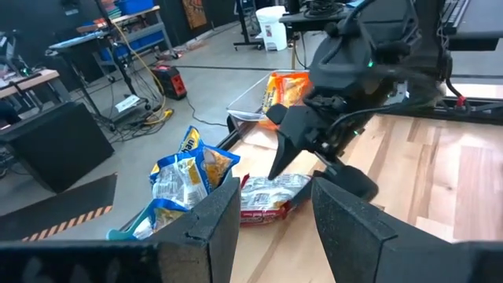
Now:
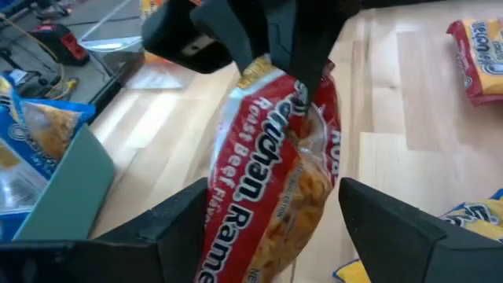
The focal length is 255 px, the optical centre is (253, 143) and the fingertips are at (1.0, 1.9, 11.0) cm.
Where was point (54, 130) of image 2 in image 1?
[216, 166]
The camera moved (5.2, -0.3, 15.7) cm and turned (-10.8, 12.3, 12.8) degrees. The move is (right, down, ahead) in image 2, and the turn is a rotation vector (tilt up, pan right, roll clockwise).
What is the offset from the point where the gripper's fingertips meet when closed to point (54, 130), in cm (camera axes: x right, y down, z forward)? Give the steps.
Match in image 1: (216, 166)
Lens distortion: small
Corrected for the turn = (216, 166) rotated by (10.8, -12.3, -12.8) degrees = (159, 132)
Disparity in x = 159 − 54 = 105 px
Pixels from centre = 159 − 253 = -94 px
Depth = (focal length × move right − pixels from centre × move ahead) / disparity = (255 × 5.2 − (-94) × 15.7) / 105 = (1326 − (-1475.8)) / 105 = 2801.8 / 105 = 26.7 cm
Right of the camera ≈ -21.1 cm
Down from the camera ≈ -1.5 cm
Offset = (right, down, depth) − fingertips = (-21.1, -1.5, 26.7) − (1.0, 1.9, 11.0) = (-22.1, -3.4, 15.7) cm
Between the fingers? no
